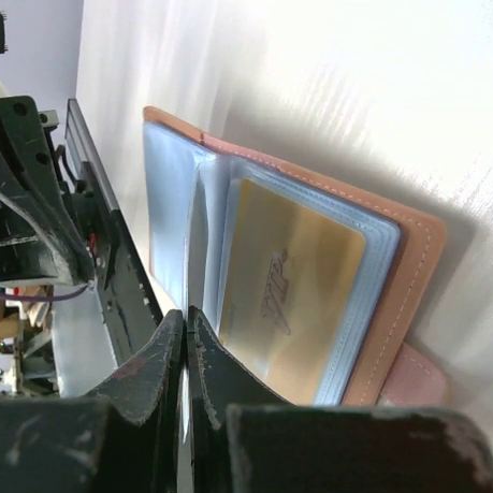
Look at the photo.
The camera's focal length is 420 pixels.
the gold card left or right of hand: right
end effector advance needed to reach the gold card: 17 mm
